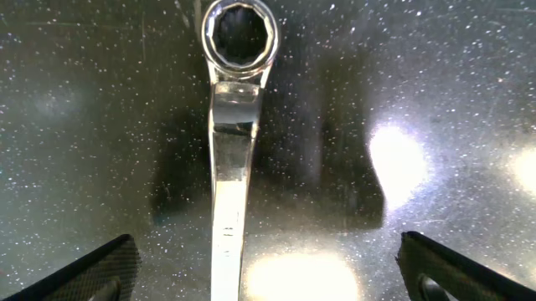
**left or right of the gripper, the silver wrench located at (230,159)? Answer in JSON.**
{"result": "left"}

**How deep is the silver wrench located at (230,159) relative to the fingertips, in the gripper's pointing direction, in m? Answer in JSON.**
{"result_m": 0.007}

